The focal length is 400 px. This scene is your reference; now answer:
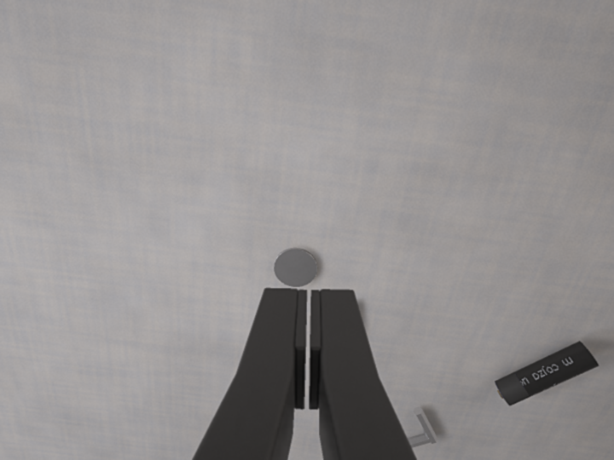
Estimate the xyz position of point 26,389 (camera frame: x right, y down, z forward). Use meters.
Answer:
(-0.176, 0.100, 0.247)

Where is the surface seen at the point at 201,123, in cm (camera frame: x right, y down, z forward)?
(-4.6, -4.7, 17.5)

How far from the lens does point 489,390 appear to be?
9.14 inches

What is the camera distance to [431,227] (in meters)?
0.19

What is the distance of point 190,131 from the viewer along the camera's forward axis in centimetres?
17.6

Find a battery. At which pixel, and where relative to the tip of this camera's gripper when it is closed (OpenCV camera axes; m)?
[546, 373], offset (0.126, 0.054, 0.107)

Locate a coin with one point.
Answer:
(295, 267)

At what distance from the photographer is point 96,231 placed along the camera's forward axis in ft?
0.65

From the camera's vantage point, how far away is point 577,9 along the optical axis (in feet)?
0.50

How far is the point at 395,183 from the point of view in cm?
18.2

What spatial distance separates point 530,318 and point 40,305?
266 millimetres

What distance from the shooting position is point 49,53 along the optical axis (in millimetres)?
165

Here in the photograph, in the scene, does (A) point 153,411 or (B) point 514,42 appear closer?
(B) point 514,42

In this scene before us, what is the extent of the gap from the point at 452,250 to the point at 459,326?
0.05 m

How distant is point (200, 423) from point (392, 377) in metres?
0.13

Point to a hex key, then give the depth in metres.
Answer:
(425, 428), 0.240 metres

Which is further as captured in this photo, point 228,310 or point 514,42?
point 228,310

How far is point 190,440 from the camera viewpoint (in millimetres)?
261

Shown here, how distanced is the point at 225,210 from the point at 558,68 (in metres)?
0.15
